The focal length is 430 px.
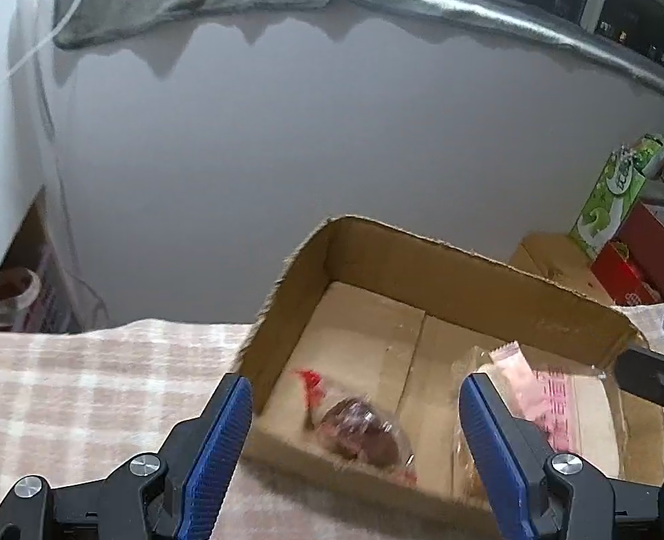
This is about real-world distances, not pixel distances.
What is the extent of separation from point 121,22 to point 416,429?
59.5cm

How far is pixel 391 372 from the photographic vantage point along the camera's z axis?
28.1 cm

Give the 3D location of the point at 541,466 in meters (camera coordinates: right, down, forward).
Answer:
(0.042, 0.040, 0.073)

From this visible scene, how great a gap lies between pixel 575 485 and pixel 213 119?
0.640 meters

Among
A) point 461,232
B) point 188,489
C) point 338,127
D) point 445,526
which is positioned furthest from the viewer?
point 461,232

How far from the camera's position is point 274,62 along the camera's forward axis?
55.7 cm

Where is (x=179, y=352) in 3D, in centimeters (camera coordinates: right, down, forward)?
(-10.4, 5.6, 27.3)

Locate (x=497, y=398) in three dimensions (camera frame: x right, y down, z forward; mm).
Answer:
(42, 33, 99)

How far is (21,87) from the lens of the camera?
0.457 metres

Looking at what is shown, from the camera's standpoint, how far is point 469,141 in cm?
70.1

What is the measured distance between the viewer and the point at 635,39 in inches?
51.03

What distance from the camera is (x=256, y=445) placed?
0.203 m

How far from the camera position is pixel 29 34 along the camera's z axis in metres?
0.421

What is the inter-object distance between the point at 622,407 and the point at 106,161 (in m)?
0.736

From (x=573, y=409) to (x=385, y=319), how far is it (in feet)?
0.495

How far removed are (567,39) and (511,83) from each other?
5.63 inches

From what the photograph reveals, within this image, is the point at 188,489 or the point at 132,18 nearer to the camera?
the point at 188,489

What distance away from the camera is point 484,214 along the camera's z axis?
827 millimetres

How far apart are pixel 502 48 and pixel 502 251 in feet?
1.562

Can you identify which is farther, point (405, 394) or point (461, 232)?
point (461, 232)

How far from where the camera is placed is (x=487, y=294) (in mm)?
300

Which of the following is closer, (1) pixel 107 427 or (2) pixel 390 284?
(1) pixel 107 427

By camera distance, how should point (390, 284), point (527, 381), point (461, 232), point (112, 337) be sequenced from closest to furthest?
1. point (527, 381)
2. point (112, 337)
3. point (390, 284)
4. point (461, 232)
